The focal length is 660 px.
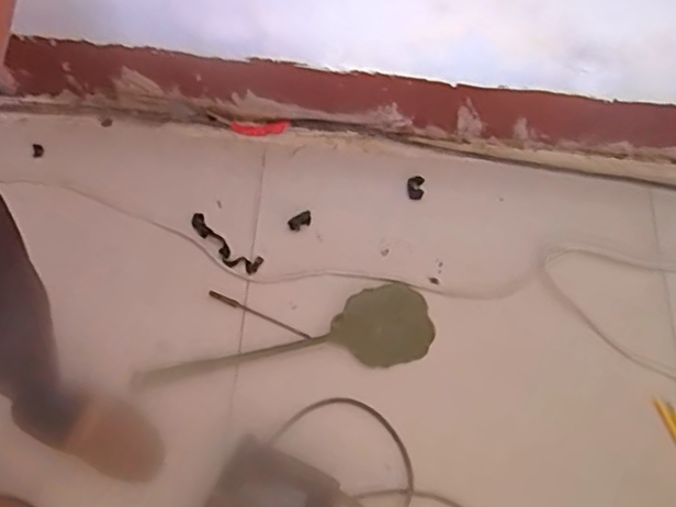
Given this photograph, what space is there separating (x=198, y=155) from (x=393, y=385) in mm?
577

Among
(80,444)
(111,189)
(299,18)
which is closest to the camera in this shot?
(80,444)

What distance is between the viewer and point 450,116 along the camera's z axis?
1.25 metres

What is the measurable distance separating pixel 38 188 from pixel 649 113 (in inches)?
44.01

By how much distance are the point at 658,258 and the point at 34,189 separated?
1147 mm

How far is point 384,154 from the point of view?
1296mm

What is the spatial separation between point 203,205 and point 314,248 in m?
0.22

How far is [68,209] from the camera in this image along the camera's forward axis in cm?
118.2

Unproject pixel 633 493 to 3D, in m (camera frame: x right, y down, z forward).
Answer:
(0.459, 0.372, 1.025)

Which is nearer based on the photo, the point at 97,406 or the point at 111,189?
the point at 97,406

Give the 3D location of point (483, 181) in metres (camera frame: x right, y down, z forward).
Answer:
(0.284, -0.140, 1.287)

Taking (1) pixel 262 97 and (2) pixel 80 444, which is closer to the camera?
(2) pixel 80 444

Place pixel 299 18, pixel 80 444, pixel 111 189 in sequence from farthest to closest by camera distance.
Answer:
1. pixel 111 189
2. pixel 299 18
3. pixel 80 444

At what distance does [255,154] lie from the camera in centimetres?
130.6

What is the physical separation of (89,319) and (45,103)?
0.47 meters

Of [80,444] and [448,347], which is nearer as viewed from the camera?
[80,444]

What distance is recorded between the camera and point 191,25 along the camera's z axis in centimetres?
109.9

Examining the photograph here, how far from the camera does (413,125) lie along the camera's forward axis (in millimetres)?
1283

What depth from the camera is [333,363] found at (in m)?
1.11

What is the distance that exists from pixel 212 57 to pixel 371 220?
16.13 inches

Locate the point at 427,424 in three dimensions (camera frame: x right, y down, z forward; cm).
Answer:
(14.6, 27.9, 107.9)

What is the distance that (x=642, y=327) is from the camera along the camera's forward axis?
1163 mm

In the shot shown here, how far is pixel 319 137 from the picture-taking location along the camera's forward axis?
131.4 centimetres
